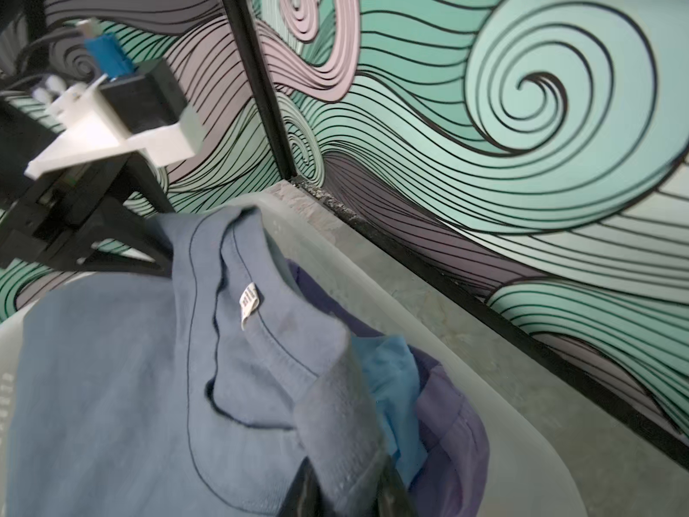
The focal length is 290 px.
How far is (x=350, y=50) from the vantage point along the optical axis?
0.315 m

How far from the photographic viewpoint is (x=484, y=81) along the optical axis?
0.227 meters

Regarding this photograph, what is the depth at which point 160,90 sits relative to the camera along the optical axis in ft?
0.422

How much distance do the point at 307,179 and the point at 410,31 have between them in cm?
31.9

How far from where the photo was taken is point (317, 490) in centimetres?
7.3

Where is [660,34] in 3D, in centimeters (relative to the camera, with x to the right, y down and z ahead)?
(16.0, -10.6, 14.9)

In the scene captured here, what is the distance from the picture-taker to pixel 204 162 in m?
0.494

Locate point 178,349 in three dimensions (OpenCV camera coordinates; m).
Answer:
(-0.096, 0.049, 0.165)

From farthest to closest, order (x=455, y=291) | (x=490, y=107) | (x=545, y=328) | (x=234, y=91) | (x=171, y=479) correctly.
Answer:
(x=234, y=91) > (x=455, y=291) > (x=545, y=328) > (x=490, y=107) > (x=171, y=479)

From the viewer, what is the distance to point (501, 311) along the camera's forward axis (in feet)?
1.121

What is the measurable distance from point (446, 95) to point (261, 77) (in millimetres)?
342

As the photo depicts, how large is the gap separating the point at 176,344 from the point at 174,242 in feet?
0.198

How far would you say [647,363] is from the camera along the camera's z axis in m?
0.247

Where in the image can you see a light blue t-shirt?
[395, 384]

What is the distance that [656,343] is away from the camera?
0.234 metres

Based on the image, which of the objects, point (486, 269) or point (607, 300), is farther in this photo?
point (486, 269)

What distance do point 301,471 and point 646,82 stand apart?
0.796 feet

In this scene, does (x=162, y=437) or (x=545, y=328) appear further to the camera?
(x=545, y=328)
